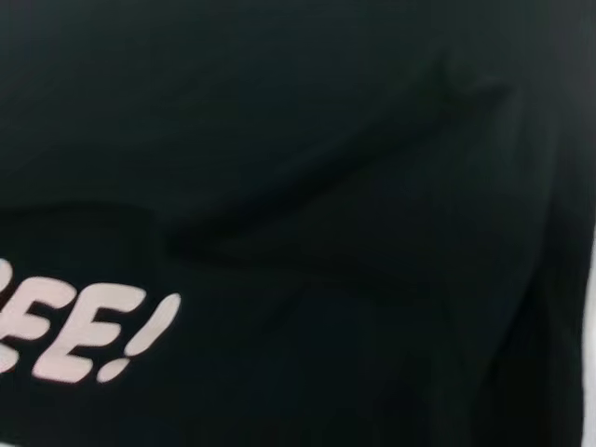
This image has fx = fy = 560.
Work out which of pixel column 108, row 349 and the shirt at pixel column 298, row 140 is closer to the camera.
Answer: Closer: pixel column 108, row 349
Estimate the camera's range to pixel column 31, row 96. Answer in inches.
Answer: It's 16.8 in away.
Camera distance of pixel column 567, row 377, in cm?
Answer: The camera is 21.5 cm from pixel column 567, row 377.
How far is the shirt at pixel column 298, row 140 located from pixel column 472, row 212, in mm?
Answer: About 113 mm, straight-line.
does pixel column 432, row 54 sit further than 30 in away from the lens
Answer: no
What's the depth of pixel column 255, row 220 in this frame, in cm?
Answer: Approximately 29.9 cm.
